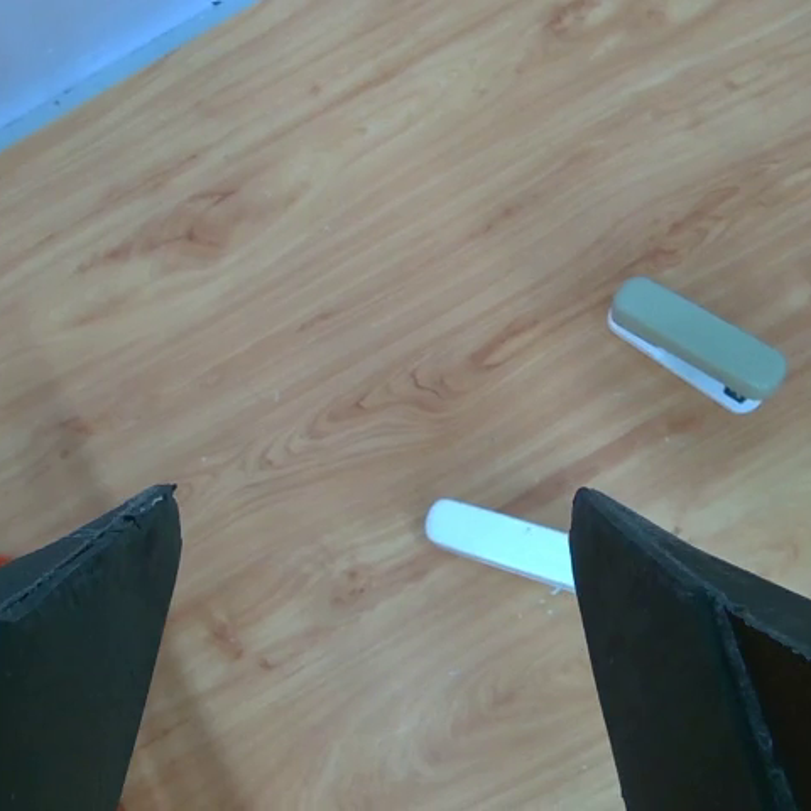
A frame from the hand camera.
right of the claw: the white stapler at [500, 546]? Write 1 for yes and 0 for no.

1

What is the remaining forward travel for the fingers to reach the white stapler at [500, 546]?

I'd say 120 millimeters.

